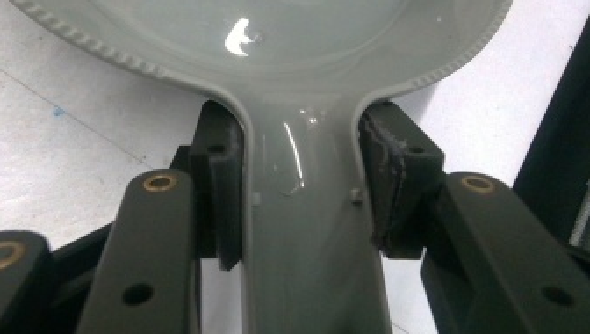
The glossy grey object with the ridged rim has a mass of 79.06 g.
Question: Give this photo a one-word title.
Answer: Robotics

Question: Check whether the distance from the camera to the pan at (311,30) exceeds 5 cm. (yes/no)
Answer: yes

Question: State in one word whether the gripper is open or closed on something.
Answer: Closed

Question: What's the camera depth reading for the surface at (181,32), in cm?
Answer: approx. 11.7 cm

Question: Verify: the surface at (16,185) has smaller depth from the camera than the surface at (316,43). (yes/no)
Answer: yes

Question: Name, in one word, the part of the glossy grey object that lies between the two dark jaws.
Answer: Handle

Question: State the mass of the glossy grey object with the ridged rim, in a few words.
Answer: 79.06 g

